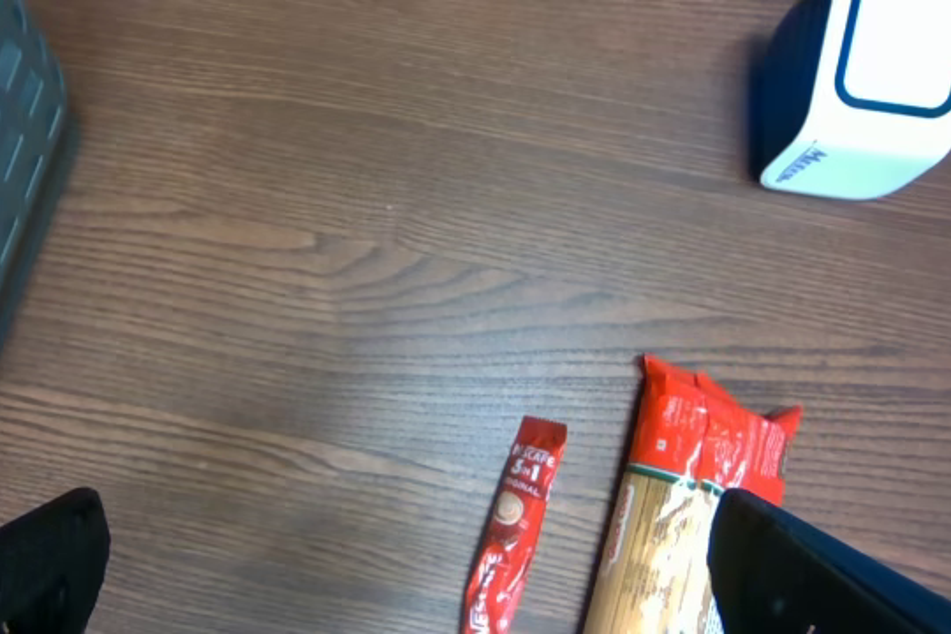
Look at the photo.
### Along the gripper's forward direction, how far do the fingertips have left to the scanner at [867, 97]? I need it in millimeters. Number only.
270

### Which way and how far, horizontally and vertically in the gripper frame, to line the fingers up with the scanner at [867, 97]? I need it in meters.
0.262 to the right and 0.044 up

